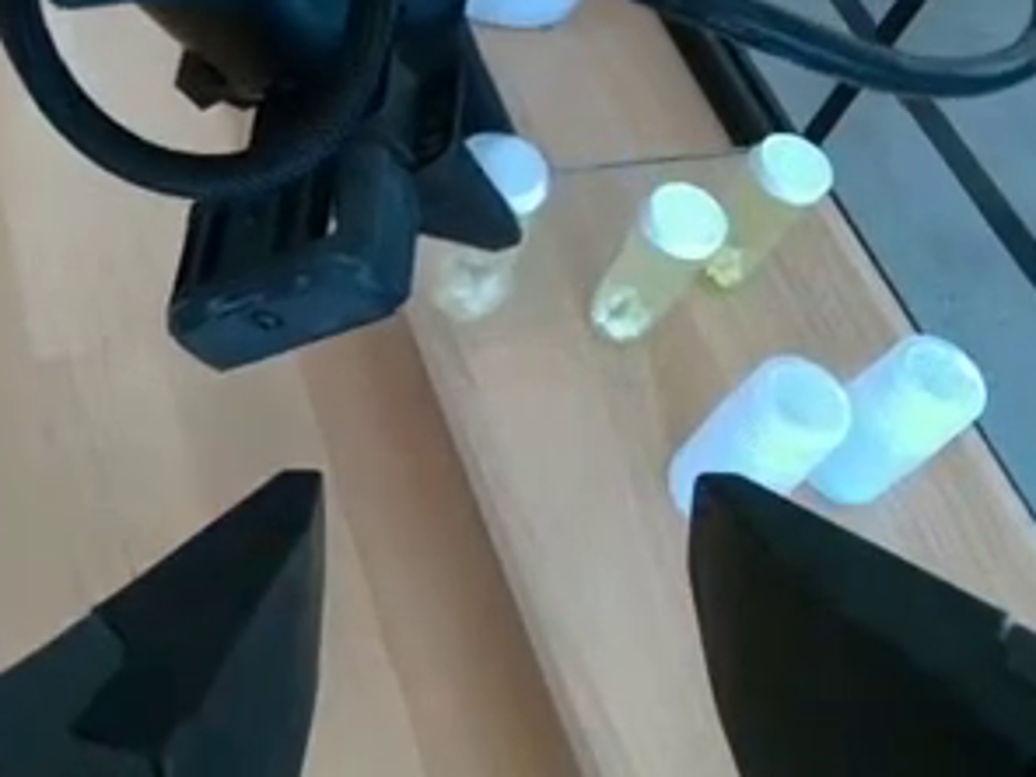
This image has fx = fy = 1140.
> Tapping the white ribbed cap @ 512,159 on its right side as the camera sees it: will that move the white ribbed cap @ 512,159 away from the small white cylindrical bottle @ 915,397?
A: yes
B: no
A
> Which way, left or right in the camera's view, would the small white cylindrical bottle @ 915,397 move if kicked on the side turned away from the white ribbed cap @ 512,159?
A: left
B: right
A
